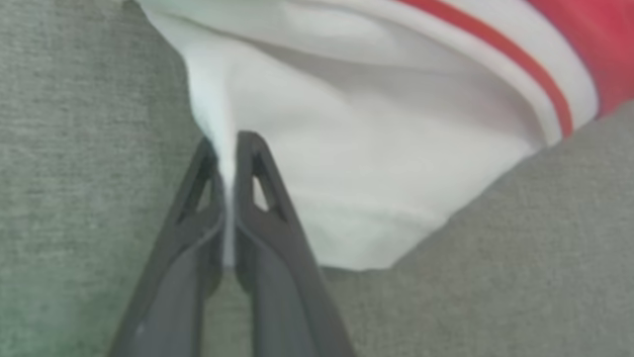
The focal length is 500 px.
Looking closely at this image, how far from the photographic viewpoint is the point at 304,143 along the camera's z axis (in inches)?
4.77

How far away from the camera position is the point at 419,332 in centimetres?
13.7

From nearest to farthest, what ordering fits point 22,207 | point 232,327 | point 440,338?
point 22,207 < point 232,327 < point 440,338

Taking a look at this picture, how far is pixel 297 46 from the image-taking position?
11.4cm

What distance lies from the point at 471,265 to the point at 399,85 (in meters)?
0.057

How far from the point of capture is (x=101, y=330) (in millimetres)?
92

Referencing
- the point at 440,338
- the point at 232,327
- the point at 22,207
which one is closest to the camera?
the point at 22,207

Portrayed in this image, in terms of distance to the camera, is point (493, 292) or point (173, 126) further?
point (493, 292)

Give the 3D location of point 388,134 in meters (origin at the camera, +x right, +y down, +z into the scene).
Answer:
(0.018, -0.012, 0.131)

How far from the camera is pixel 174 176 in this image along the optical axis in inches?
4.13

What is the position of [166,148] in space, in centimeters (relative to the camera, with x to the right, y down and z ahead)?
(-3.4, -0.7, 10.6)

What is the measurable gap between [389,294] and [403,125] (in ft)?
0.145

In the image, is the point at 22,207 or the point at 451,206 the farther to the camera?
the point at 451,206

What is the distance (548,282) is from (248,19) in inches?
4.98

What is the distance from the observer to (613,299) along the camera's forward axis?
0.603 ft

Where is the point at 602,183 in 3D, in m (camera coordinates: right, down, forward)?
(0.103, 0.001, 0.198)

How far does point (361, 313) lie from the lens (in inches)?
5.06

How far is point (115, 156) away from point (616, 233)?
0.178 meters

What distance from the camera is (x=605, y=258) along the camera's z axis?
18.7 cm

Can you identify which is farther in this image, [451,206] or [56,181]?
[451,206]

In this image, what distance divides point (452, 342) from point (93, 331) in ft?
0.311

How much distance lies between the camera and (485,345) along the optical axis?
0.149 metres

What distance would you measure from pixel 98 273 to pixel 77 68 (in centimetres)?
4.6
